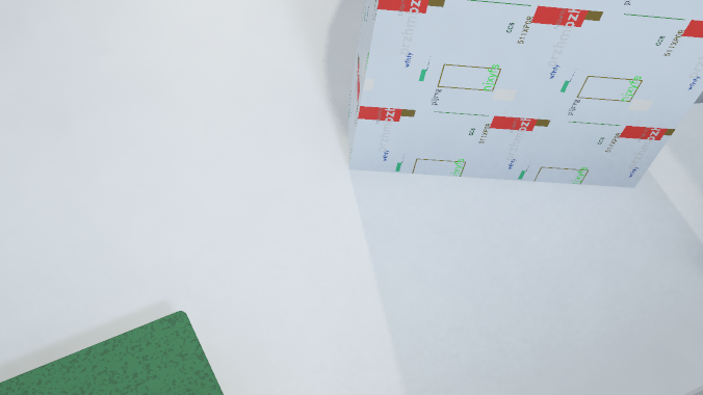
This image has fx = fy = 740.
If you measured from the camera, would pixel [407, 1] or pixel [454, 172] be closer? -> pixel [407, 1]
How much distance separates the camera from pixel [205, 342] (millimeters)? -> 391mm
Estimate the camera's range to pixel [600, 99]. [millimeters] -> 420mm
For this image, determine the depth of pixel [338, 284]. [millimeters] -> 421mm
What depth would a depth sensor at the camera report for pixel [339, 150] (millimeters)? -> 479mm
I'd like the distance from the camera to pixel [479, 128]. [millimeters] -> 439mm
